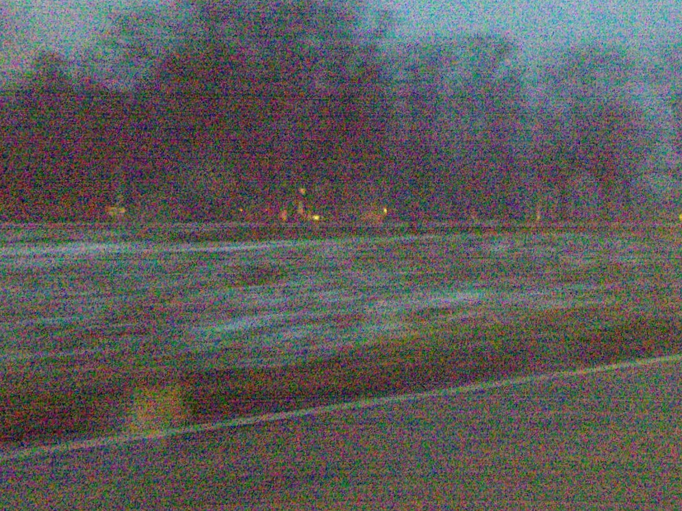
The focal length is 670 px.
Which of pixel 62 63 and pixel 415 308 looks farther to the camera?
pixel 62 63

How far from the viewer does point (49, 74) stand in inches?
2999

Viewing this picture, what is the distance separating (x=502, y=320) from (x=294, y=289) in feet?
10.2

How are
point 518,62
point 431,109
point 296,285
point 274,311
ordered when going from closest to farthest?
point 274,311
point 296,285
point 431,109
point 518,62

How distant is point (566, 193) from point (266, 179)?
1182 inches

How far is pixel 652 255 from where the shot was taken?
13.4 m

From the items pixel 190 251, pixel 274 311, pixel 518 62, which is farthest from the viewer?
pixel 518 62

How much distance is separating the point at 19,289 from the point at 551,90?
25.0m

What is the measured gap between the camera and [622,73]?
1173 inches

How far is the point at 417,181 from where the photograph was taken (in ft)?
97.2

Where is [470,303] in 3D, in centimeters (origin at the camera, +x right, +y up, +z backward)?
(160, -57, -828)

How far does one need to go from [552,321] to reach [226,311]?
12.2ft

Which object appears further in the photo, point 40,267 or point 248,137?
point 248,137

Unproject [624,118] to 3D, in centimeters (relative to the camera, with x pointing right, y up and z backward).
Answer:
(1148, 530, -2566)

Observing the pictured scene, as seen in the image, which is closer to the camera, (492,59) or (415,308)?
(415,308)

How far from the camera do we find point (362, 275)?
11.2 meters

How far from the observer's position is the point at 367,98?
24.2 m

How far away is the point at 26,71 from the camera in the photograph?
76459 mm

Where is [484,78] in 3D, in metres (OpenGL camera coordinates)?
(6.79, 8.11, -31.06)

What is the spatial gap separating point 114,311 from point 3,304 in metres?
1.33

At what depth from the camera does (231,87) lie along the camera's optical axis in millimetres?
13586

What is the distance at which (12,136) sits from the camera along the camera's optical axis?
2720 inches

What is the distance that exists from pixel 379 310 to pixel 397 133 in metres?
22.8
